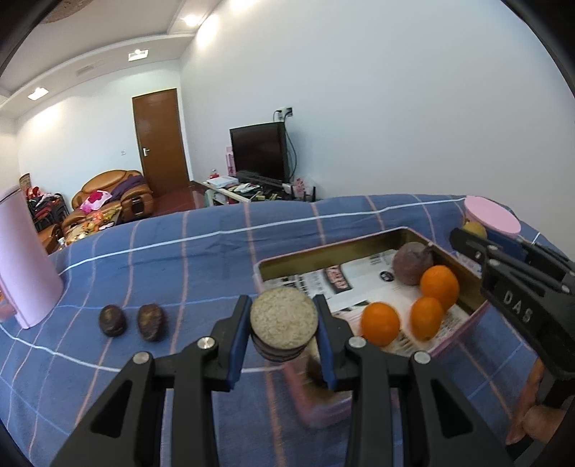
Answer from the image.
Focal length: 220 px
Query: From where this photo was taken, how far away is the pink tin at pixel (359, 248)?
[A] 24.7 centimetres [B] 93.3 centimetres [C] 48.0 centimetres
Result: A
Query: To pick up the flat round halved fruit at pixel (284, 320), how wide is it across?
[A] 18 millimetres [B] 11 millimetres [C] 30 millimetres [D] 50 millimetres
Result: C
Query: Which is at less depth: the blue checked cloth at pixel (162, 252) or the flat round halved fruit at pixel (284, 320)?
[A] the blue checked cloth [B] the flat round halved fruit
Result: B
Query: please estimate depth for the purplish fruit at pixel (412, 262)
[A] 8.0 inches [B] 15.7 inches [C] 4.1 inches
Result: A
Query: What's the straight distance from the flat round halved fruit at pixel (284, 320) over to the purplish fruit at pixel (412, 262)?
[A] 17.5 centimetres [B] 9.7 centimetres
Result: A
